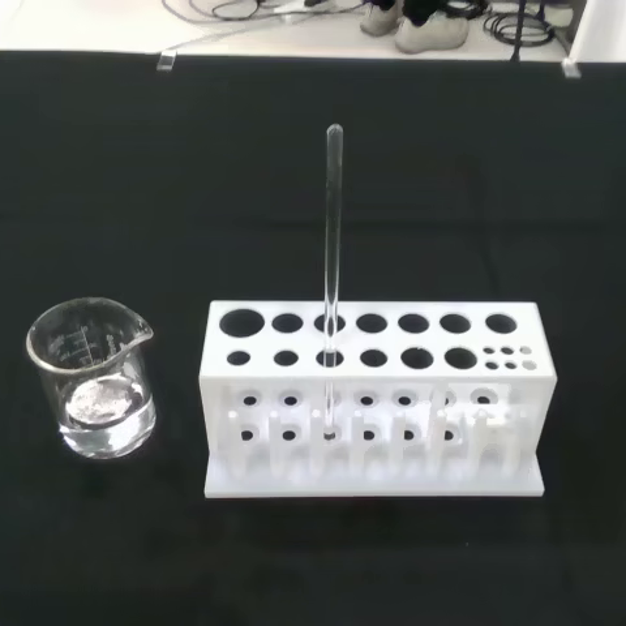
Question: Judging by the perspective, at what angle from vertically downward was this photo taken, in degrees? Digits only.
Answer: 46

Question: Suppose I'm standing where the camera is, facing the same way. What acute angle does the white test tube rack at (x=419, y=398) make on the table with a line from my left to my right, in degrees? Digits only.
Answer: 1

